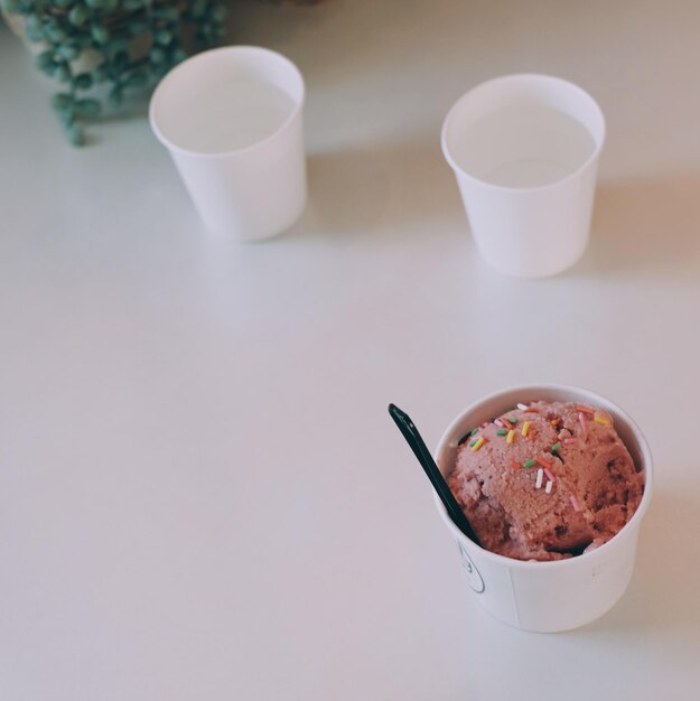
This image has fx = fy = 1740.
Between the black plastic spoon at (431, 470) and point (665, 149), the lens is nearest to the black plastic spoon at (431, 470).
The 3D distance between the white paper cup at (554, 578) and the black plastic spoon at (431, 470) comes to 2.7 inches.
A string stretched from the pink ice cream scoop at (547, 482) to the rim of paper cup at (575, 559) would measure 1.4 inches.
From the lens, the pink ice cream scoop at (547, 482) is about 28.6 inches away.
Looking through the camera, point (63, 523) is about 33.6 inches away.
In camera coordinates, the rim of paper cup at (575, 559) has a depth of 27.9 inches.
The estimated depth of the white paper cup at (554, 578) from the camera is 28.4 inches.
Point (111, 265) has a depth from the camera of 38.4 inches.
